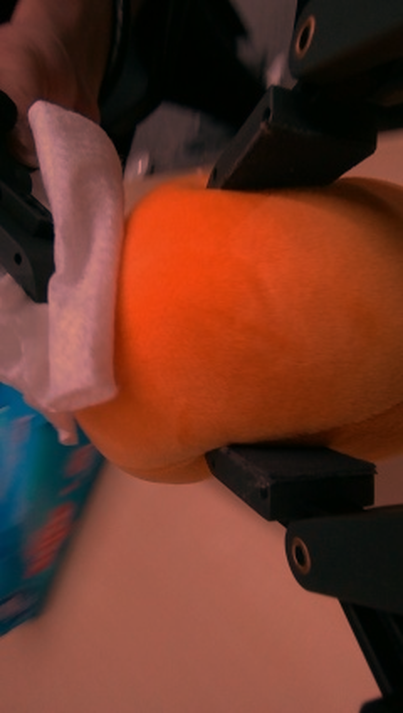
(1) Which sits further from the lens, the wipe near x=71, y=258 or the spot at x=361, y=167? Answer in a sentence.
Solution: The spot at x=361, y=167 is the more distant one.
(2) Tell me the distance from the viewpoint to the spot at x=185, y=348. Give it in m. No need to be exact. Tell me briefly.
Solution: Around 0.09 meters.
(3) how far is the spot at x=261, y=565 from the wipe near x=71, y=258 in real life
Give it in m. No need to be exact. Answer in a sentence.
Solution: It's about 0.17 meters.
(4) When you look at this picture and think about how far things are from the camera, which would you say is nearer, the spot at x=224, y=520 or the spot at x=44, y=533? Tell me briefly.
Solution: Should be the spot at x=224, y=520.
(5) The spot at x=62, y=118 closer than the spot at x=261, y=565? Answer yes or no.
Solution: Yes
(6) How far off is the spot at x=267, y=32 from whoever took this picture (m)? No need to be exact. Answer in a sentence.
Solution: It's about 1.13 meters away.
